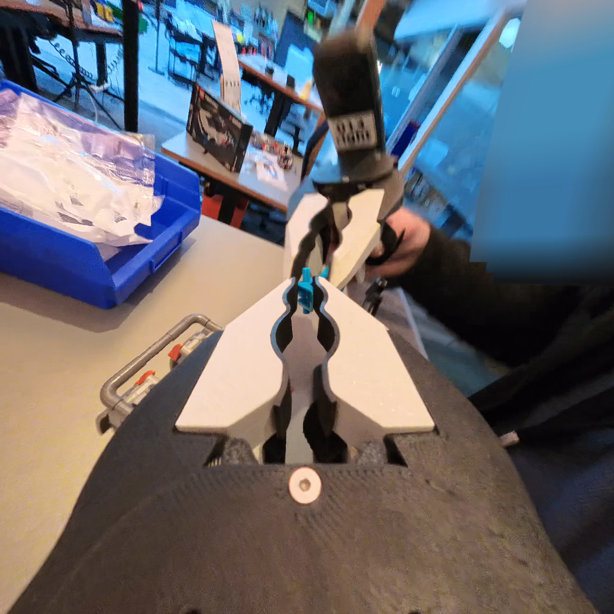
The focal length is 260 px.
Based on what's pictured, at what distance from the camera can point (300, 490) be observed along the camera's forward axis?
5.2cm

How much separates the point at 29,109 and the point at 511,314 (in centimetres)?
61.5

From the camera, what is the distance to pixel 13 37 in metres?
1.843

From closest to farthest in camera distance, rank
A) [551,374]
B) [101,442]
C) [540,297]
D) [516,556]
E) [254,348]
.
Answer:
[516,556], [254,348], [101,442], [551,374], [540,297]

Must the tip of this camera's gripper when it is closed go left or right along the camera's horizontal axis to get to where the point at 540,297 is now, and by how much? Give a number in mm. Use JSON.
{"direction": "right", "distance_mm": 276}

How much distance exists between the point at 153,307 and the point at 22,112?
0.847ft

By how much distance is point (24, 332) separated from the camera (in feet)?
0.796

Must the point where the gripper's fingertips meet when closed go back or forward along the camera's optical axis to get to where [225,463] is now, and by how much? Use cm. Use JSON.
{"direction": "back", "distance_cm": 9.6}

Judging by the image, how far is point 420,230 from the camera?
26.8 centimetres

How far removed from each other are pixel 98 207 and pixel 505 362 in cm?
52.5

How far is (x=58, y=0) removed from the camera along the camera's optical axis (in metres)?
1.874

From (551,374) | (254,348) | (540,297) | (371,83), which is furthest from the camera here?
(540,297)

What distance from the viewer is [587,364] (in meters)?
0.227

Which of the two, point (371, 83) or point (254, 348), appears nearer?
point (254, 348)

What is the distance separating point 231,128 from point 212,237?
4.047 ft

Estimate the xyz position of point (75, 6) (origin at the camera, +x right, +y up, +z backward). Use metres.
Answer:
(-1.764, 2.290, -1.964)

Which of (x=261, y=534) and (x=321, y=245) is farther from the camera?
(x=321, y=245)

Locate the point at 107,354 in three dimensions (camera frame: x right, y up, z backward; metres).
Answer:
(-0.202, -0.048, -0.262)

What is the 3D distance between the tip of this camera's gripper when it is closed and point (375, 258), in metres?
0.121

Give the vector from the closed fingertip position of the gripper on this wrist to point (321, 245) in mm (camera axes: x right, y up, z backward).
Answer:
(13, 40, -78)

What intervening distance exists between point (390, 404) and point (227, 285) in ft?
1.200

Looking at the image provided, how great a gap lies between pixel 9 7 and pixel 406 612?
307.3 centimetres

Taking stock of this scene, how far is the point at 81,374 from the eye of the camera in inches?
9.47

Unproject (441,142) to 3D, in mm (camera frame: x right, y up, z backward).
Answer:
(1815, 2231, -3486)

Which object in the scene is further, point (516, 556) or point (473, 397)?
point (473, 397)

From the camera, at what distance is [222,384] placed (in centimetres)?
7.4

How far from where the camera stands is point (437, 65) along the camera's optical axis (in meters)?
3.736
